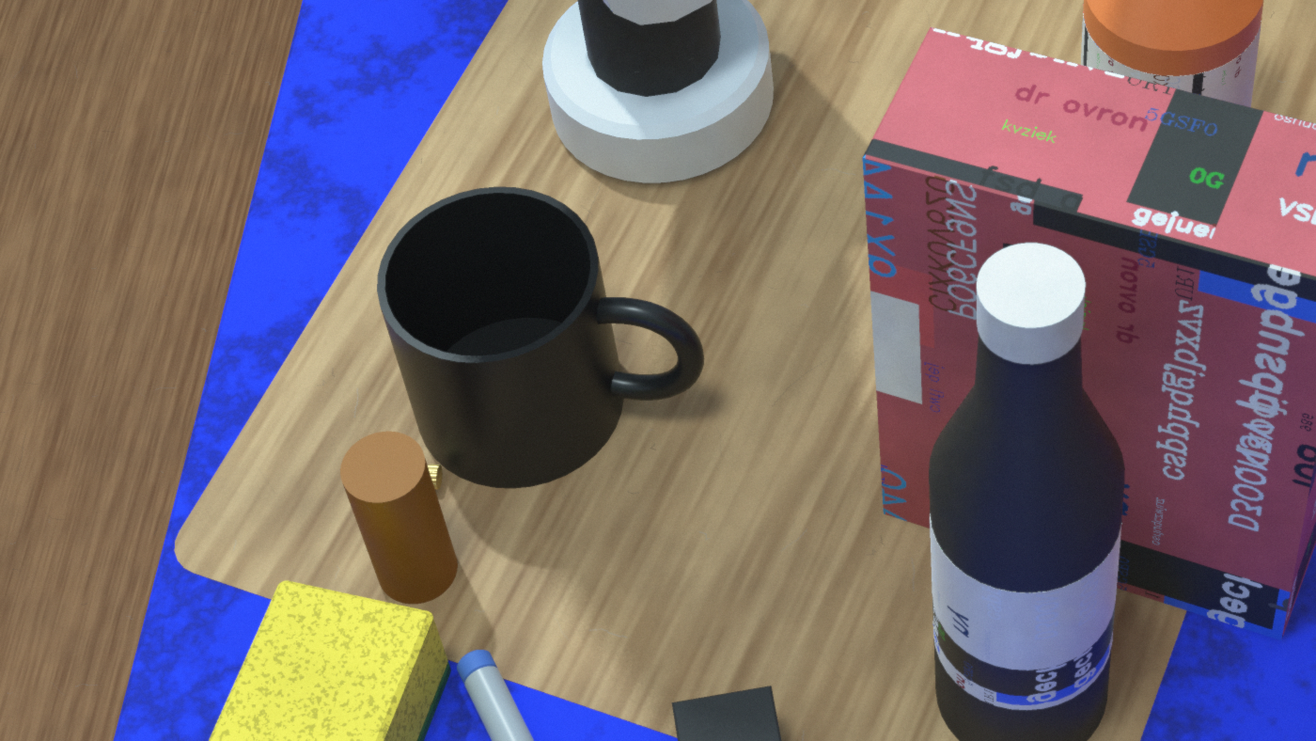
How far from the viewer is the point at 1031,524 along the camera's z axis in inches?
29.88

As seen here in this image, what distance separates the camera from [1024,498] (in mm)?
754

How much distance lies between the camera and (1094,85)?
2.580 ft

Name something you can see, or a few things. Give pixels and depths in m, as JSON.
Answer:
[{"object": "mug", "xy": [508, 300], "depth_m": 1.000}]

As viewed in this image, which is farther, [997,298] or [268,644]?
[268,644]

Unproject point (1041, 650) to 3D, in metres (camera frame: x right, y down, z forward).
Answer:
(0.123, 0.089, 0.812)

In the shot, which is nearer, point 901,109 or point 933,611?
point 901,109

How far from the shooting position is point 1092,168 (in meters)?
0.77

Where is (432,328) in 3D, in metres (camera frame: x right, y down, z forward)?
(-0.088, -0.016, 0.987)

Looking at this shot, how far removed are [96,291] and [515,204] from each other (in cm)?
134.7

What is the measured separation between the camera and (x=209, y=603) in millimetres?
950

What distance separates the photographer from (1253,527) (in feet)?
2.77

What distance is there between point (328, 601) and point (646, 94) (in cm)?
26.0

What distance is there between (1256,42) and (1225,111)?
0.643ft

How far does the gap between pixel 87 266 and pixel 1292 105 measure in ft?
4.68

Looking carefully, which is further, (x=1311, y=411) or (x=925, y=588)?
(x=925, y=588)

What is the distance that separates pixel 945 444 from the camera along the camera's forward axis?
774mm

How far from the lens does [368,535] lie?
0.91 meters
